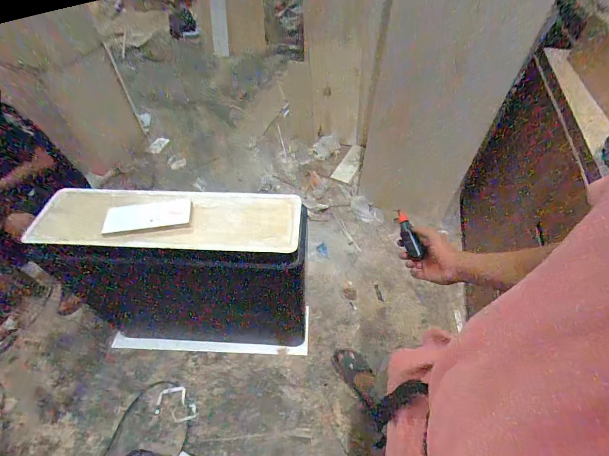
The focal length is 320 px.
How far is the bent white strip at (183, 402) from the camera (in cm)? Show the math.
Edge pixels: (153, 410), (196, 410)
Actual size: about 16.5 cm
Apparent size = 196 - 153 = 43 px
Distance from the camera = focal length * actual size / apparent size = 320 * 16.5 / 43 = 122.8 cm
